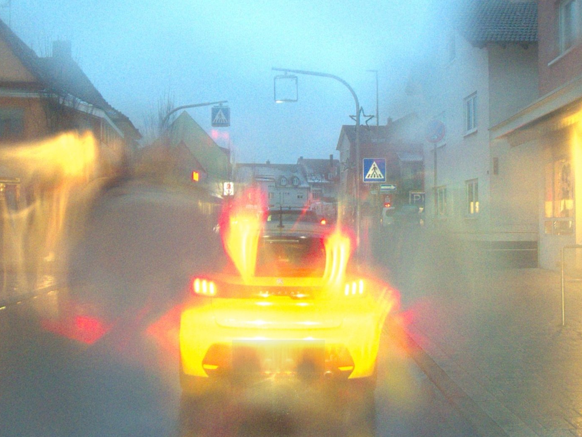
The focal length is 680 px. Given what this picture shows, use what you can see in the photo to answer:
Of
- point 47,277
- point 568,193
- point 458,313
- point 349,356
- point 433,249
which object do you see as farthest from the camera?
point 433,249

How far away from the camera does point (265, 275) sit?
5438 millimetres

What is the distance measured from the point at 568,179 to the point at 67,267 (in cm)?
1297

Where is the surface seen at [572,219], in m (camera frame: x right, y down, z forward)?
(5.81, 0.03, 13.92)

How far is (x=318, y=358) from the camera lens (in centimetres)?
522

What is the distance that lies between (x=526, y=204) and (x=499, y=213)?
0.92m

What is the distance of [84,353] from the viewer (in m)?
7.34

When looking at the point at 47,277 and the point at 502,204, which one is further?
the point at 502,204

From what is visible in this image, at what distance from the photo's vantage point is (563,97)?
40.6 feet

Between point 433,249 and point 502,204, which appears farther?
point 433,249

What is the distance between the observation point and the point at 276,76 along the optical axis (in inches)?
877

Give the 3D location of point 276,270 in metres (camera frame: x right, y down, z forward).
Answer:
(-0.12, 0.39, 5.44)

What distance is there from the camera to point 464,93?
78.1 feet

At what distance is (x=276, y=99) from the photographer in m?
22.3

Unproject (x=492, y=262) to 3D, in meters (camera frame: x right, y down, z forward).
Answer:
(5.85, 1.21, 19.64)

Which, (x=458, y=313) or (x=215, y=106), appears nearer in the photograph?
(x=458, y=313)

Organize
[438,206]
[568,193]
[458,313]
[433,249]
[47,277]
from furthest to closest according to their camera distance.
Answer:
[438,206] → [433,249] → [47,277] → [568,193] → [458,313]

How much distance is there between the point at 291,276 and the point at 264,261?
0.24 m

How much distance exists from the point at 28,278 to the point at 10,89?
2041cm

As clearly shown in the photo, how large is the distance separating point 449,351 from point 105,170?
29810mm

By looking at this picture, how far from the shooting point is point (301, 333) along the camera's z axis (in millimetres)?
5288

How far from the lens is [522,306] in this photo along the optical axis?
10271mm

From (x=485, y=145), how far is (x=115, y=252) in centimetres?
1434
